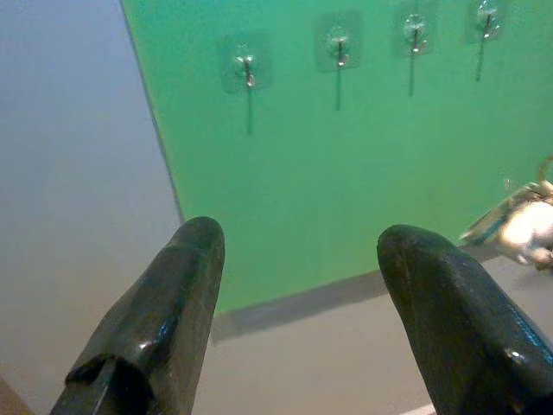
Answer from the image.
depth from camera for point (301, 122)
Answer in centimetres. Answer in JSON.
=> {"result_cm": 37.4}
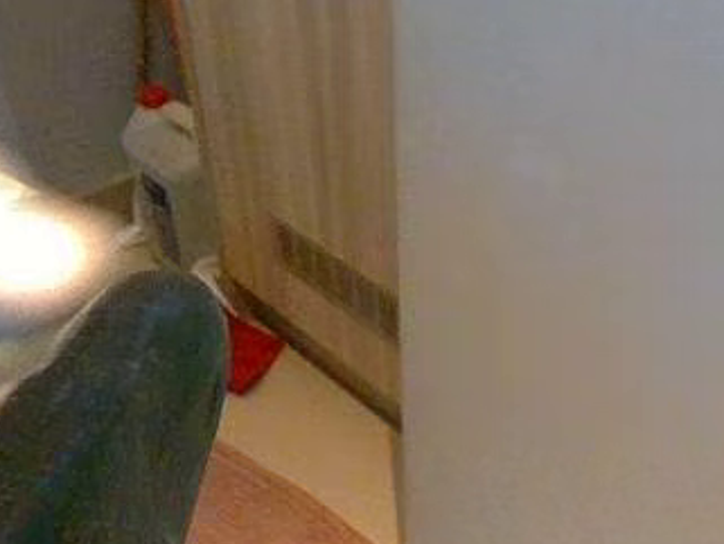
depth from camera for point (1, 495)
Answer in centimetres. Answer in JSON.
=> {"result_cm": 6.4}
